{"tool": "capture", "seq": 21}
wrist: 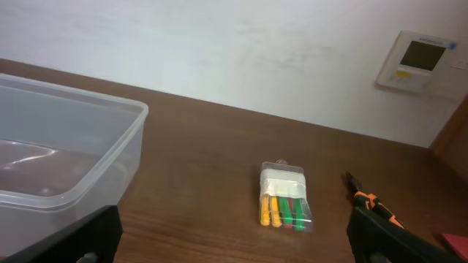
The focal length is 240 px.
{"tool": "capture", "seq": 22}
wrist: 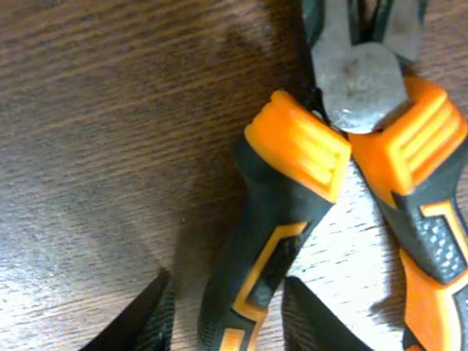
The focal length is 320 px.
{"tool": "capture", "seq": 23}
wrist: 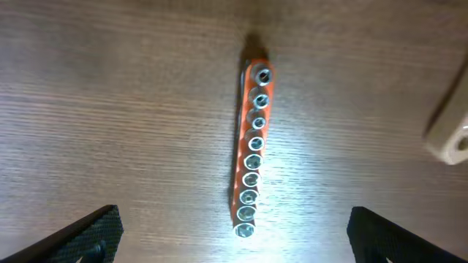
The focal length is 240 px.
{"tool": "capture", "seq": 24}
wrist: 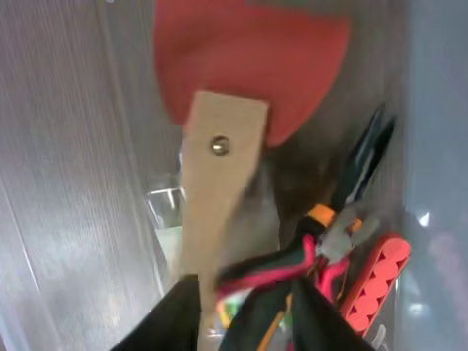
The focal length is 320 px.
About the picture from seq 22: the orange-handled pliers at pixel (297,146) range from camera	6cm
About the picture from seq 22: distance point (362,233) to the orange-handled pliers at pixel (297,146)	5cm
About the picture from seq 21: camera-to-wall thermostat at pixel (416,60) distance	54cm
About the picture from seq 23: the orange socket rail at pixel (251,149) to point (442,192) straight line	17cm
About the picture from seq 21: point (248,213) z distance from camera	32cm
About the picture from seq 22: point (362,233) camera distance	10cm
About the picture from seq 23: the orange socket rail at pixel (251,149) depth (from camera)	14cm
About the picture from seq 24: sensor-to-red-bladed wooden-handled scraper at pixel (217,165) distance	15cm
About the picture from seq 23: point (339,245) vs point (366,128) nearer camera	point (366,128)
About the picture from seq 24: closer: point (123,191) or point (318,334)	point (318,334)
